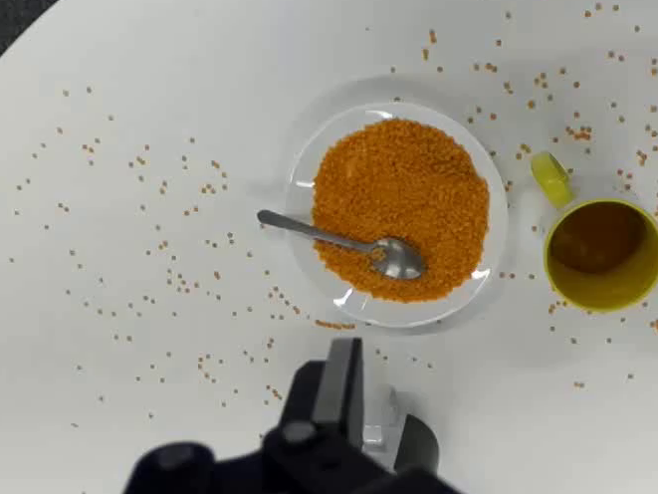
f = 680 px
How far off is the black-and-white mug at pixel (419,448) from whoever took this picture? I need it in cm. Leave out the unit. 57.6
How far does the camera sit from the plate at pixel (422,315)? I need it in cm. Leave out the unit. 58.0
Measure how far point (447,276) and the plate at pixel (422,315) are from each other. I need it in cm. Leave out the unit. 4.2
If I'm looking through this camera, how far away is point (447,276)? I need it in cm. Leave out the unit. 56.5
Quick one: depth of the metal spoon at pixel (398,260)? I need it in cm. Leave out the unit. 57.0
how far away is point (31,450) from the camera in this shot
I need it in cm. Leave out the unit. 73.7
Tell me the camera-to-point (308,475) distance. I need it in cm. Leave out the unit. 10.5
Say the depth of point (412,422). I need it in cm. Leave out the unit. 60.2
